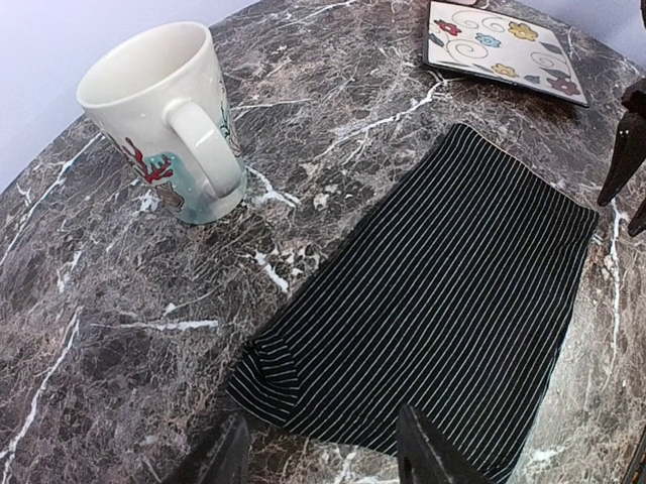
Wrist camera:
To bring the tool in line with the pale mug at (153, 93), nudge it left.
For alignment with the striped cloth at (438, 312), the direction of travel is right.
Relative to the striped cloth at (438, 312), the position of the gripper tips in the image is lower.
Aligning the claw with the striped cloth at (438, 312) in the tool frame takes 8.0 cm right and 4.3 cm down.
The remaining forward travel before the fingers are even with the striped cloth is 11.9 cm.
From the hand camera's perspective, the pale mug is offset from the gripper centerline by 9.5 cm up.
